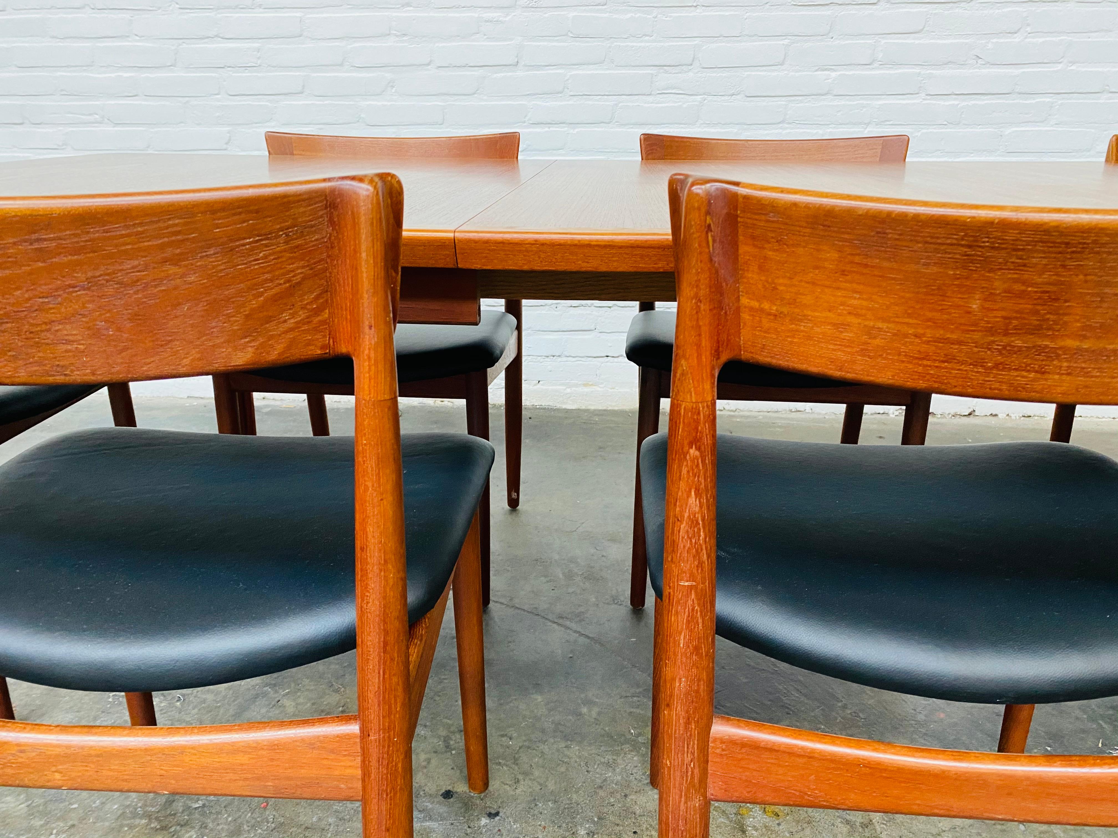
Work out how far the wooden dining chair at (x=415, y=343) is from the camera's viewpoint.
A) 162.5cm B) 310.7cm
A
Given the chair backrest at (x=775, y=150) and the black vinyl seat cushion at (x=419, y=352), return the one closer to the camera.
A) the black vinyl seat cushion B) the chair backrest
A
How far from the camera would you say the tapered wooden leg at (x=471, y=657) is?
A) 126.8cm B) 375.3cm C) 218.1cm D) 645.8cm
A
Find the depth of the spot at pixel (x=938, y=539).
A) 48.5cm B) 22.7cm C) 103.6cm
C
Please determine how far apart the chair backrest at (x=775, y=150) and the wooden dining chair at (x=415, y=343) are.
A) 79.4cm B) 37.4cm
A
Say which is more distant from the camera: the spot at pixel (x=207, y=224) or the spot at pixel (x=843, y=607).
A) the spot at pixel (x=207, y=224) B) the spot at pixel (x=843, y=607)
B
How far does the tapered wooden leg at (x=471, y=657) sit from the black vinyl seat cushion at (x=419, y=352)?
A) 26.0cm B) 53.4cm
B
